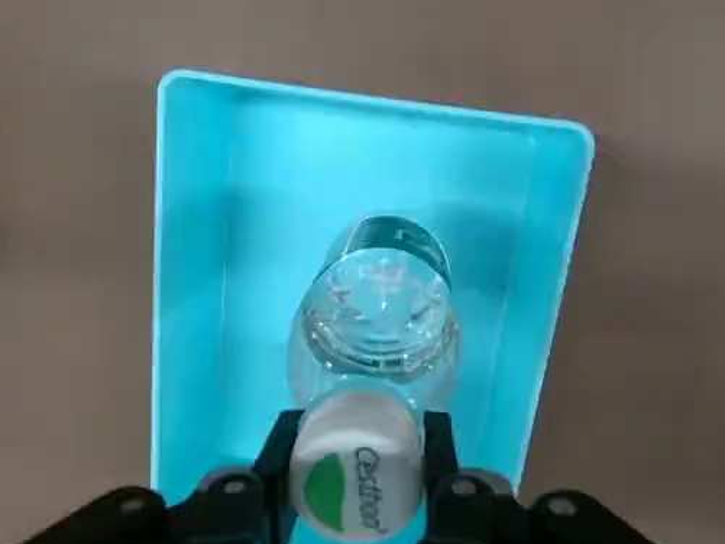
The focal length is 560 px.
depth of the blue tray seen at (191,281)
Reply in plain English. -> The distance from the camera to the blue tray seen at (191,281) comes out to 384 mm.
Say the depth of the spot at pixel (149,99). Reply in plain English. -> The distance between the lens and the spot at pixel (149,99) is 412 mm.
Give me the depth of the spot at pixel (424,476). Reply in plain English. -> The spot at pixel (424,476) has a depth from the camera of 123 mm.
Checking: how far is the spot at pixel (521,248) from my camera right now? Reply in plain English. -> The camera is separated from the spot at pixel (521,248) by 408 mm.
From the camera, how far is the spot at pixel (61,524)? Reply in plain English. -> The range from the camera to the spot at pixel (61,524) is 102 mm.
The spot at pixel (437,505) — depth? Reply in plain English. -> From the lens, the spot at pixel (437,505) is about 103 mm away.
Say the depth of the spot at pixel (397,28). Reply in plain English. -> Measured from the camera, the spot at pixel (397,28) is 383 mm away.
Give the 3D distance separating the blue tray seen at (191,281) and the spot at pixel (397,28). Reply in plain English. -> The actual distance between the blue tray seen at (191,281) and the spot at pixel (397,28) is close to 223 mm.
